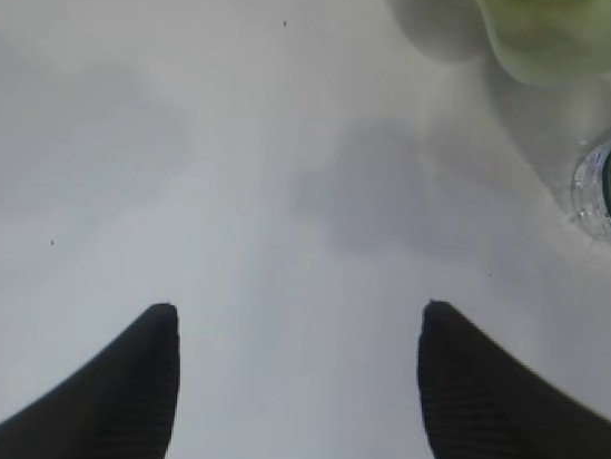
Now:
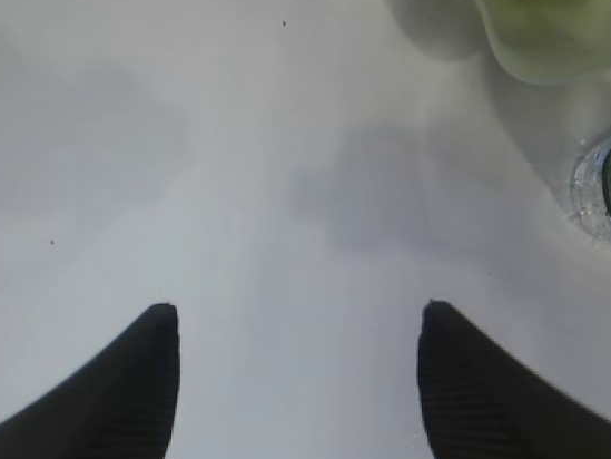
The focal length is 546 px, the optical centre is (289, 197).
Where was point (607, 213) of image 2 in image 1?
[607, 214]
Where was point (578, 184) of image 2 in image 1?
[578, 185]
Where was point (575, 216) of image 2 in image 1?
[576, 217]
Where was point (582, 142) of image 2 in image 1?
[583, 143]
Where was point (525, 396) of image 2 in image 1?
on the gripper
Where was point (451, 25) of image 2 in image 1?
[452, 25]
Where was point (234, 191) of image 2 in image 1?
[234, 191]
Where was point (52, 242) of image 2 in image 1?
[52, 242]
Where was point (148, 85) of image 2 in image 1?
[149, 85]
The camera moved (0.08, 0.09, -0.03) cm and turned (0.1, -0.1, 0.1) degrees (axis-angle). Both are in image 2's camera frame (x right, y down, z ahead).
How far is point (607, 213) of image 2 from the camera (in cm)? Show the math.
In image 1: (607, 214)
Lens distortion: small
With the camera's turn undone = (607, 214) rotated by (-0.1, 0.1, -0.1) degrees = (608, 214)
Parallax in x = 608 - 607 = 1 px, too small to triangulate
Depth ≈ 24.1 cm
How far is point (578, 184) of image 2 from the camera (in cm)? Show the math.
In image 1: (578, 185)
Lens distortion: small
With the camera's turn undone = (578, 185) rotated by (-0.1, 0.1, -0.1) degrees = (579, 185)
Parallax in x = 579 - 578 = 1 px, too small to triangulate
Depth ≈ 26.3 cm
